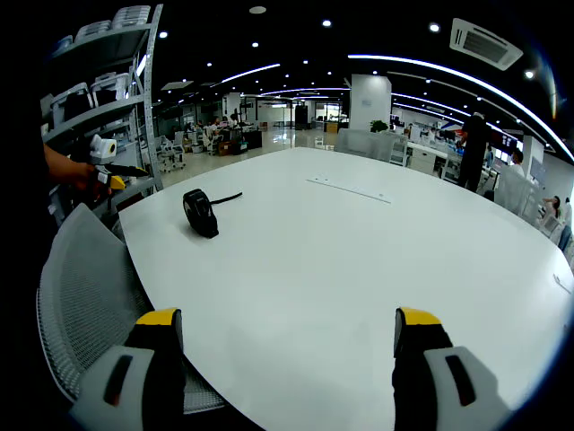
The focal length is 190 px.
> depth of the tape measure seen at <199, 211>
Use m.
Estimated at 0.353 m.
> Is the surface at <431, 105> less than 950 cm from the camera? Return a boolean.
true
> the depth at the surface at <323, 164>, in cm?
I'd estimate 85.0 cm.
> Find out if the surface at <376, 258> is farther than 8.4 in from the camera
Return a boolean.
true
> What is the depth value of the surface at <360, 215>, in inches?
Depth: 17.6 in.
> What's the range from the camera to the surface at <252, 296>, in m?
0.252 m or so.
